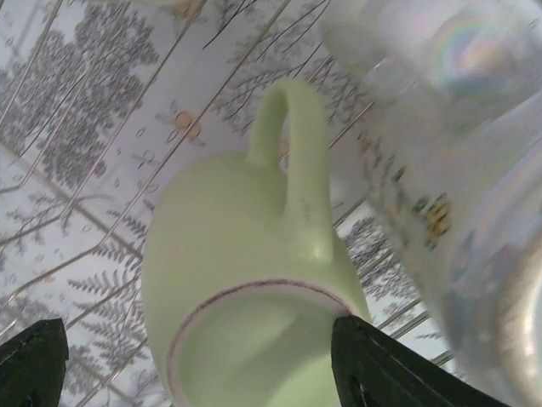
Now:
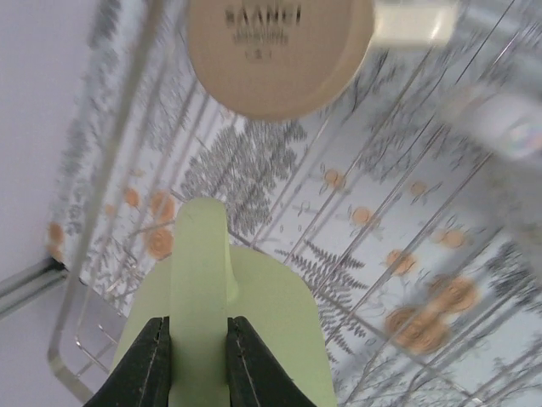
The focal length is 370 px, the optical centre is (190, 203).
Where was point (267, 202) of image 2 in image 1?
[100, 146]
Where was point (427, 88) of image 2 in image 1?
[309, 16]
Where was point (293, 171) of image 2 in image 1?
[136, 105]
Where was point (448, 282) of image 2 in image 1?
hidden
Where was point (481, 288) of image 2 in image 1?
hidden
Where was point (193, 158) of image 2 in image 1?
[2, 71]
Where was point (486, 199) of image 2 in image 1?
[349, 169]
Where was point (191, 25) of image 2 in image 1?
out of view
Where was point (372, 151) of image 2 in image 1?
[235, 93]
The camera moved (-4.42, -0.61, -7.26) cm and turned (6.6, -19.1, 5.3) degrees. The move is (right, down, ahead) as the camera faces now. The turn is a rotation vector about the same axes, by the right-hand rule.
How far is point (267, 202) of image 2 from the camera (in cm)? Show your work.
Match in image 1: (100, 146)
Lens distortion: small
Without the rotation = (100, 146) rotated by (-6.6, 19.1, -5.3) degrees = (223, 193)
Shift in x = 223 - 267 = -44 px
Pixels from centre = 223 - 190 = 33 px
Depth = (focal length · move right - pixels from centre · move ahead) / shift = (370 · (-4.42) - 33 · (-7.26)) / (-44) = (-1635.4 - (-239.58)) / (-44) = -1395.82 / (-44) = 31.7 cm
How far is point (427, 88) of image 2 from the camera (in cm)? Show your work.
Match in image 1: (309, 16)
Lens distortion: small
Without the rotation = (309, 16) rotated by (-6.6, 19.1, -5.3) degrees = (436, 23)
Shift in y = 23 - 88 = -65 px
Pixels from centre = 23 - 203 = -180 px
Depth = (focal length · move down - pixels from centre · move ahead) / shift = (370 · (-0.61) - (-180) · (-7.26)) / (-65) = (-225.7 - 1306.8) / (-65) = -1532.5 / (-65) = 23.6 cm
